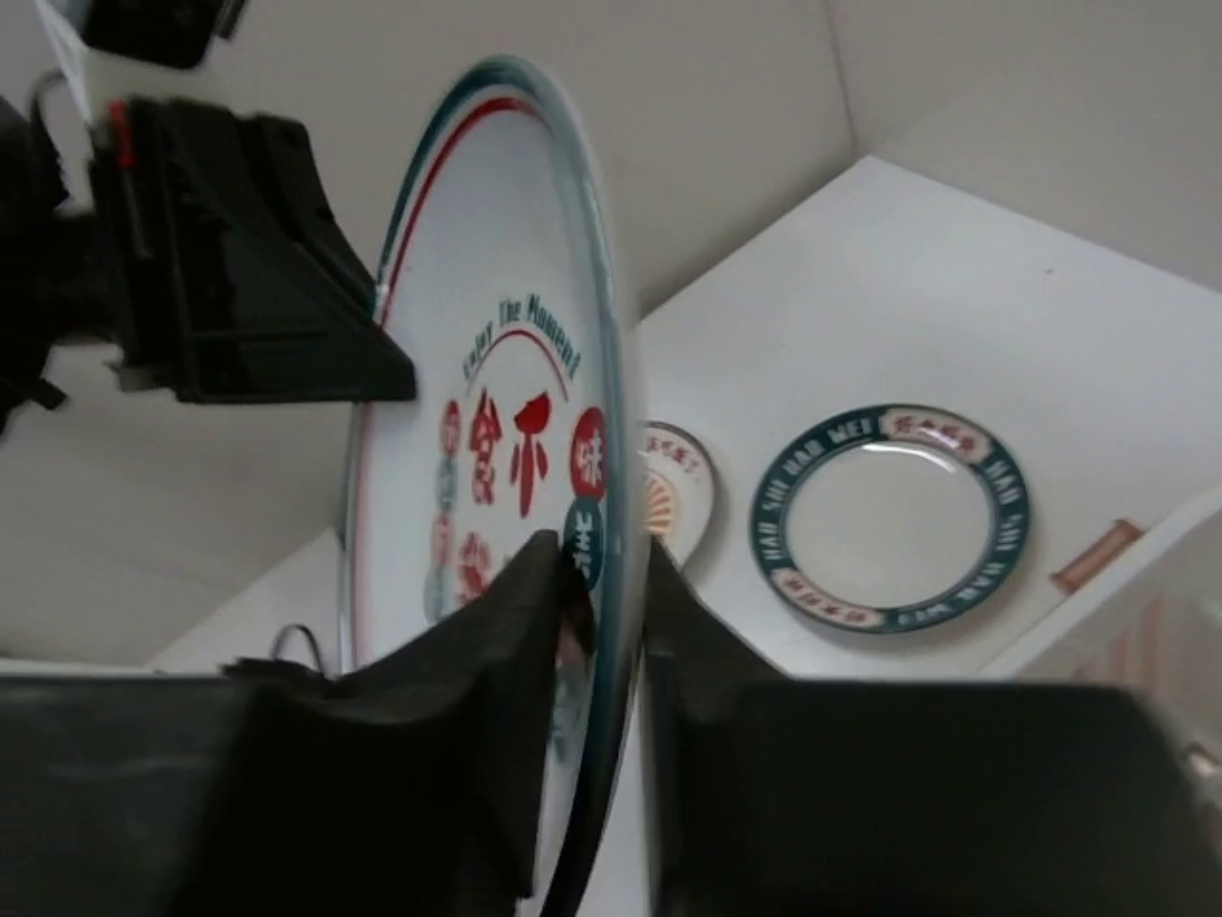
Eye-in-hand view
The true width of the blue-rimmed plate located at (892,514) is 19.7 cm.
